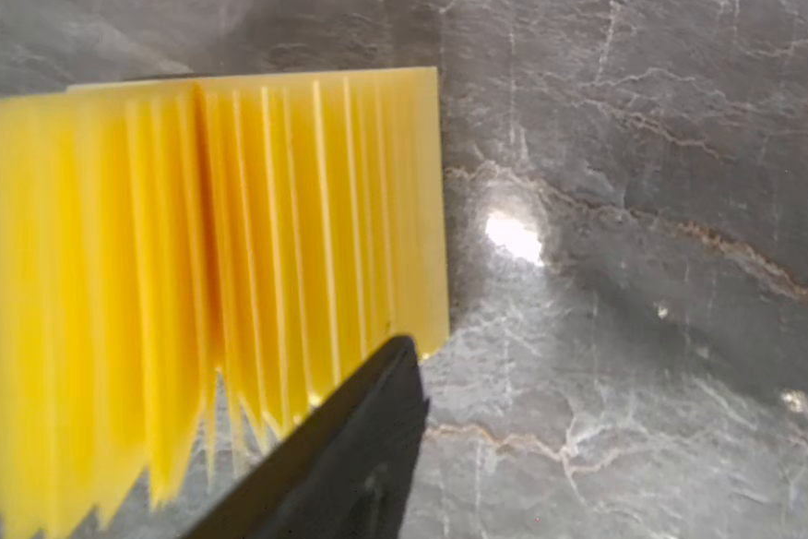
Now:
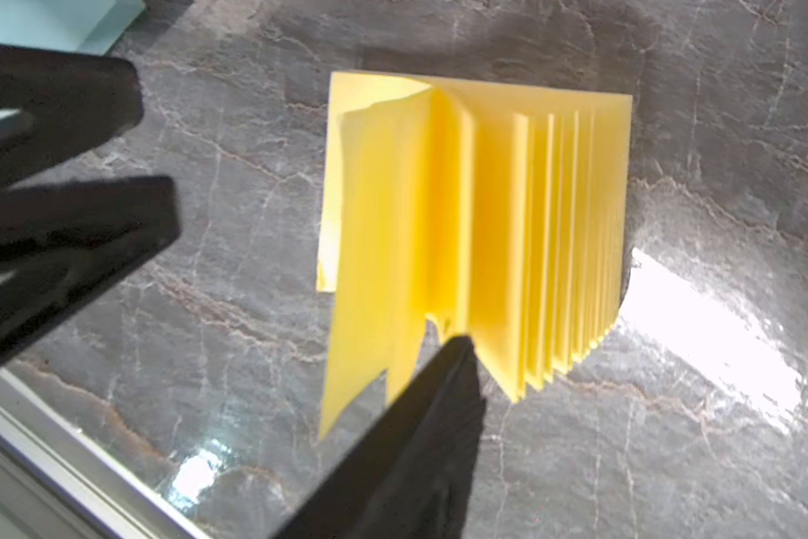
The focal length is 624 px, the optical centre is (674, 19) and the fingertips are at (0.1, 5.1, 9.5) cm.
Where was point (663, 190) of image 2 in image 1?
[485, 178]
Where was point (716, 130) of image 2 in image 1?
[539, 95]
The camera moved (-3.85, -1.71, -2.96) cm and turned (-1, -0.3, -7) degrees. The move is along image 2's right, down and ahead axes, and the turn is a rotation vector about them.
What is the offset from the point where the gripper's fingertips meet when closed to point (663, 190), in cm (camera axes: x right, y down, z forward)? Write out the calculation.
Match in image 1: (485, 178)
Lens distortion: small
Corrected for the turn = (485, 178) rotated by (1, 0.3, 7) degrees = (472, 142)
Disparity in x = 472 - 663 = -191 px
Pixels from centre = 472 - 674 = -202 px
Depth = (focal length * move right - pixels from centre * move ahead) / disparity = (624 * (-3.85) - (-202) * (-2.96)) / (-191) = (-2402.4 - 597.92) / (-191) = -3000.32 / (-191) = 15.7 cm
Right of the camera: about -0.3 cm
Down from the camera: about 4.0 cm
Offset = (right, down, depth) - fingertips = (-0.3, 4.0, 15.7) - (0.1, 5.1, 9.5) = (-0.4, -1.1, 6.2) cm
Would the fingertips close on that exact spot? no
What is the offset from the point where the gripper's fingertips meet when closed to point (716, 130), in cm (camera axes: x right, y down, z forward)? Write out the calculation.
Match in image 1: (539, 95)
Lens distortion: small
Corrected for the turn = (539, 95) rotated by (1, 0.3, 7) degrees = (535, 67)
Disparity in x = 535 - 716 = -181 px
Pixels from centre = 535 - 674 = -139 px
Depth = (focal length * move right - pixels from centre * move ahead) / disparity = (624 * (-3.85) - (-139) * (-2.96)) / (-181) = (-2402.4 - 411.44) / (-181) = -2813.84 / (-181) = 15.5 cm
Right of the camera: about 1.0 cm
Down from the camera: about 2.6 cm
Offset = (right, down, depth) - fingertips = (1.0, 2.6, 15.5) - (0.1, 5.1, 9.5) = (0.9, -2.5, 6.0) cm
Would the fingertips close on that exact spot? no
